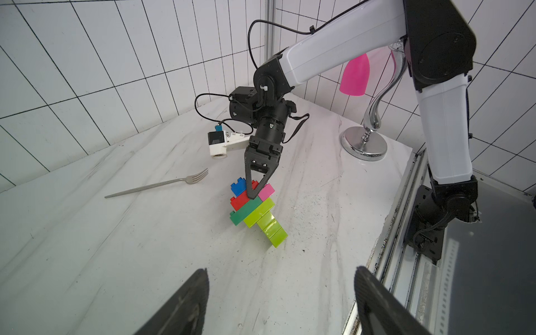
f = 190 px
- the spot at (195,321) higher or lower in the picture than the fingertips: lower
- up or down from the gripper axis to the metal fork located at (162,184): down
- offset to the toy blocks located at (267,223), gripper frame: 19mm to the left, 165mm down, 217mm forward
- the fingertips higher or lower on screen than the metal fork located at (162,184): lower
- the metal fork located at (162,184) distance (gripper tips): 433mm
